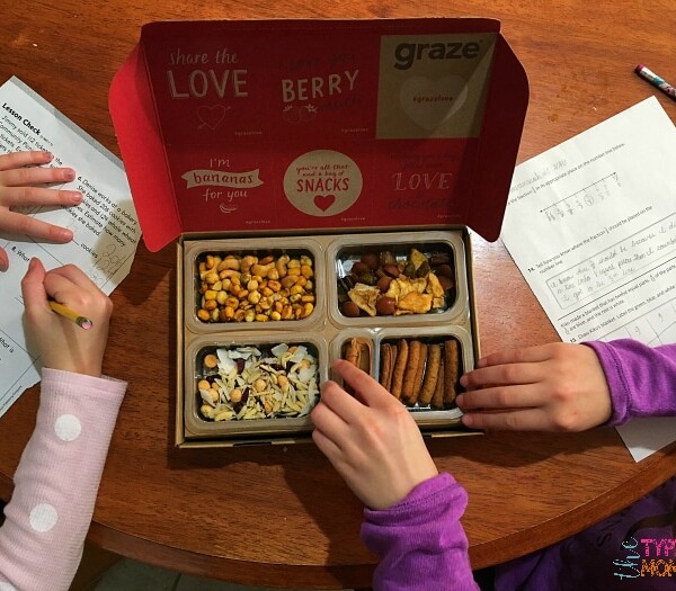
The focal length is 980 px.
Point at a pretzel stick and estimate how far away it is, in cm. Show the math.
Position in the image: (451, 372)
Edges: (448, 405), (452, 339)
Span in the image = √((452 - 448)² + (405 - 339)²) = 66 px
Actual span ≈ 3.9 cm
Distance = focal length × actual span / span in the image = 980 × 3.9 / 66 = 57.9 cm
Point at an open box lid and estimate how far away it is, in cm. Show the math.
Position in the image: (319, 126)
Edges: (116, 130), (522, 119)
Span in the image = √((522 - 116)² + (130 - 119)²) = 406 px
Actual span ≈ 21.9 cm
Distance = focal length × actual span / span in the image = 980 × 21.9 / 406 = 52.9 cm
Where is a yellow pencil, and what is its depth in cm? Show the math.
Position in the image: (71, 315)
Edges: (50, 302), (90, 327)
Span in the image = √((90 - 50)² + (327 - 302)²) = 47 px
Actual span ≈ 2.7 cm
Distance = focal length × actual span / span in the image = 980 × 2.7 / 47 = 56.3 cm
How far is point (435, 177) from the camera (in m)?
0.564
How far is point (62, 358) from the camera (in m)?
0.568
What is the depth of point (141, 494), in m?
0.559
